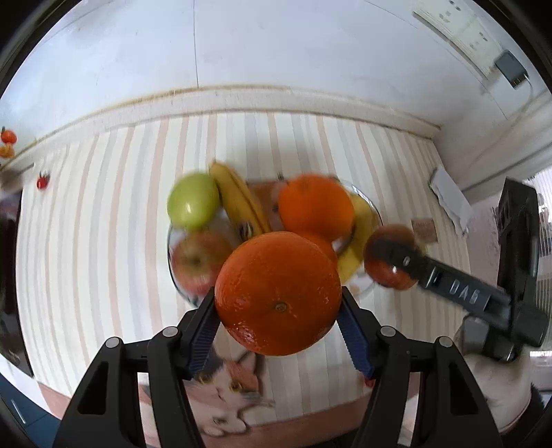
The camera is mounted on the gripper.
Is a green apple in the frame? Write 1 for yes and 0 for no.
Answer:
1
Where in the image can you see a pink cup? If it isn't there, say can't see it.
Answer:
can't see it
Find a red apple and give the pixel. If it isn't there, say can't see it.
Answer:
column 198, row 260
